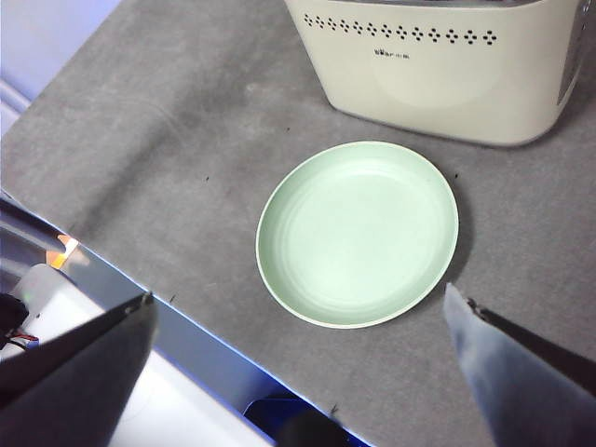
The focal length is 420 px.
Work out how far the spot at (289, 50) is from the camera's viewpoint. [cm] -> Looks like 59.4 cm.
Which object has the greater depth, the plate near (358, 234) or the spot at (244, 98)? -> The spot at (244, 98).
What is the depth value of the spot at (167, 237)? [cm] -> Approximately 51.5 cm.
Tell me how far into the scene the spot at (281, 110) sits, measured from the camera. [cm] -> The camera is 54.6 cm from the spot at (281, 110).
